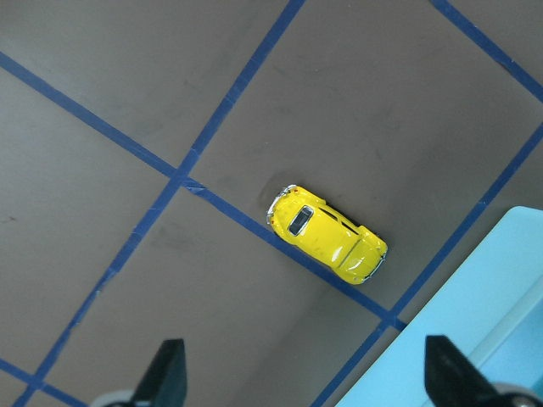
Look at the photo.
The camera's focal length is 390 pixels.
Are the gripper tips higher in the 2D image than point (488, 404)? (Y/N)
Y.
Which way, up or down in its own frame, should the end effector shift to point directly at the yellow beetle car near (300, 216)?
Up.
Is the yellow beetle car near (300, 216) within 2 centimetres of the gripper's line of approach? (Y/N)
N.
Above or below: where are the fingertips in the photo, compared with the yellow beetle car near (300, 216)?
Below.
